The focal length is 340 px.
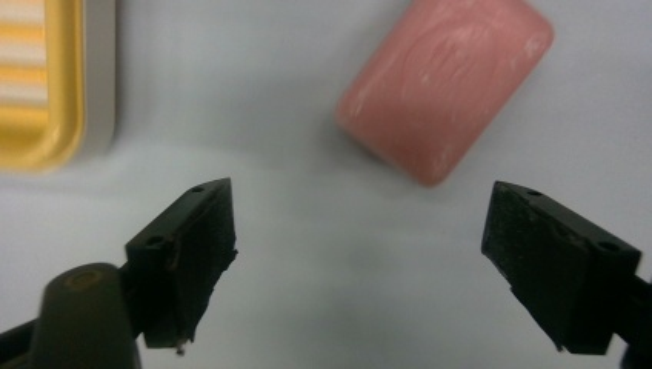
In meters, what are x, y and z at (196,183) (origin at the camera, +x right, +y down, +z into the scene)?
(-0.062, 0.000, 0.161)

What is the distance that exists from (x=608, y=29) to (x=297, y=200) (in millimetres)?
160

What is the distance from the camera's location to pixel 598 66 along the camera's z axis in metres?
0.15

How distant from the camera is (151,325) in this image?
6.8 cm

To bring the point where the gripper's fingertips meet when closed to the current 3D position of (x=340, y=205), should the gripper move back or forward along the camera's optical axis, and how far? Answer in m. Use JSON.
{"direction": "forward", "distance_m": 0.049}

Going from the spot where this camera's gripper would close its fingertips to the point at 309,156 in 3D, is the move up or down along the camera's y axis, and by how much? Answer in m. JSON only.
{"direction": "up", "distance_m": 0.020}

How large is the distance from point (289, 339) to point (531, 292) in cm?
12.6

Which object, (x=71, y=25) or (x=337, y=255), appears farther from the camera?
(x=337, y=255)

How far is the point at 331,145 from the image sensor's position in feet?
0.52

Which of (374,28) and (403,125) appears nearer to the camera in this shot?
(403,125)

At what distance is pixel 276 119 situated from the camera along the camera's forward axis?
0.512 ft

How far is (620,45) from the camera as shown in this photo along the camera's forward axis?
14.9 centimetres

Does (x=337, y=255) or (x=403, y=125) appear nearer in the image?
(x=403, y=125)

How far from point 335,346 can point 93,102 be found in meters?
0.16

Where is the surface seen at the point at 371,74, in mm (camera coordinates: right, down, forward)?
(17, -41, 126)

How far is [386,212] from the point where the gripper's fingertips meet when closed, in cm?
5.4

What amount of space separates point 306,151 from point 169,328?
0.10 metres

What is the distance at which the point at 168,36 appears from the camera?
0.15 m

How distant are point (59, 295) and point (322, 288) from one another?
122 millimetres

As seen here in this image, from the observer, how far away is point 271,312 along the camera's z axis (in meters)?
0.17

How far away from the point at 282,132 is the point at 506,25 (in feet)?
0.33

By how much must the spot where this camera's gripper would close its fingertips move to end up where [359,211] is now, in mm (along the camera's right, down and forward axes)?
(7, 7, 49)

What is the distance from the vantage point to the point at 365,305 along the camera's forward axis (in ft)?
0.55

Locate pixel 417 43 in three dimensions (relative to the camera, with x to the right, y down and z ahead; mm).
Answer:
(34, -52, 123)

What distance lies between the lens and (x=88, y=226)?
0.17m
